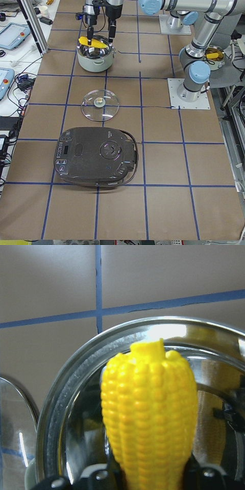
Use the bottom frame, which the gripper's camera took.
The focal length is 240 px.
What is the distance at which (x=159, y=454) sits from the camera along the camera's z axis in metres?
0.124

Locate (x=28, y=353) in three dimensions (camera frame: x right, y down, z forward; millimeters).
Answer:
(-164, -25, 422)

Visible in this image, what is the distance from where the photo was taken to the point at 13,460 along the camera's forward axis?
449mm

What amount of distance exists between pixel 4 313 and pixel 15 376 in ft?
0.398

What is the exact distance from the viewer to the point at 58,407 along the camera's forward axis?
0.707ft

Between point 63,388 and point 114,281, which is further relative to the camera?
point 114,281

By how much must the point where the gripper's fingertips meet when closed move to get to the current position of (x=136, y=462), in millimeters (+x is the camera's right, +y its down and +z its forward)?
(-11, -7, -32)

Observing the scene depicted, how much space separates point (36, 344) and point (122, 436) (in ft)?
1.087

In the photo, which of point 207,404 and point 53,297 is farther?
point 53,297

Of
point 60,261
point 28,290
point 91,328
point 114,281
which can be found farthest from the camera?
point 28,290

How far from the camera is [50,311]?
0.394 m

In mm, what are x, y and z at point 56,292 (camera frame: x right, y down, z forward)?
(-105, -121, 385)

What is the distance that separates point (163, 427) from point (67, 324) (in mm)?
294

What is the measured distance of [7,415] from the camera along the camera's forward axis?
0.453 meters

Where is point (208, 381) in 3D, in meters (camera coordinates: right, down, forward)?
(0.075, 0.012, 0.205)

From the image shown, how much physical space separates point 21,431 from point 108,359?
320 millimetres

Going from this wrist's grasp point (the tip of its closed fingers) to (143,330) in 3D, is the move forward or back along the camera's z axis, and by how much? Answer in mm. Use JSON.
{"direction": "forward", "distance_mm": 21}

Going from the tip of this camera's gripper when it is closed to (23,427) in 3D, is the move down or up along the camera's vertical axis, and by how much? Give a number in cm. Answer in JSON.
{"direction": "down", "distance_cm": 4.9}

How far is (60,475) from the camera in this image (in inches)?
4.58

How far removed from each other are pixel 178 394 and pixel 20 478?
0.429 metres

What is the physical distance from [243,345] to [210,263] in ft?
0.501

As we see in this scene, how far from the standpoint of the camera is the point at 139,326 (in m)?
0.181

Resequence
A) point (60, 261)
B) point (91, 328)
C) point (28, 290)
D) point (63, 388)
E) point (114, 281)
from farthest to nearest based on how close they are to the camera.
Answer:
point (28, 290) > point (60, 261) > point (91, 328) > point (114, 281) > point (63, 388)

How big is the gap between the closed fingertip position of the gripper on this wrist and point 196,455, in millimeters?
105

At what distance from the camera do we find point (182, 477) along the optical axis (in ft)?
0.431

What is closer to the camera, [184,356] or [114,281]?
[184,356]

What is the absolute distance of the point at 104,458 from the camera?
23.9cm
